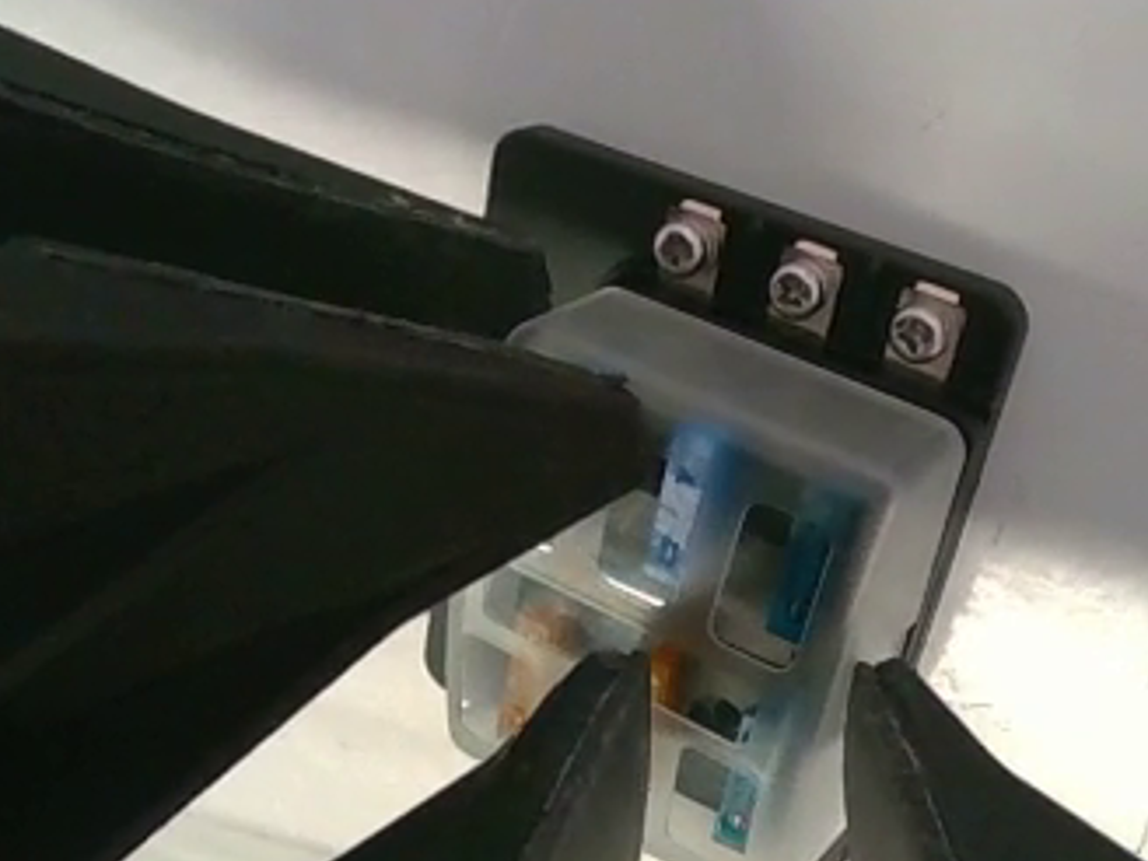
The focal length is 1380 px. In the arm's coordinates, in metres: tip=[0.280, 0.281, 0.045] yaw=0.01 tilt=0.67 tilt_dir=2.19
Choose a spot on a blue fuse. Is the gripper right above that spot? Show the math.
Blue fuse: pixel (827, 516)
Where the gripper would land: (742, 664)
Error right in the image: about 0.010 m
Error up in the image: about 0.019 m
Image right, in the arm's axes = (cos(yaw), sin(yaw)) = (cos(0.01), sin(0.01)) = (1.000, 0.010)
Image up, in the arm's axes = (-sin(yaw), cos(yaw)) = (-0.010, 1.000)
Move = error right * image right + error up * image up = 0.010 * (1.000, 0.010) + 0.019 * (-0.010, 1.000) = (0.010, 0.019) m
Goal = tip + move = (0.280, 0.281) + (0.010, 0.019) = (0.290, 0.300) m
Length of the move = sqrt(0.010^2 + 0.019^2) = 0.021 m
Lined up (within 0.02 m)? 0.021 >= 0.02, so no
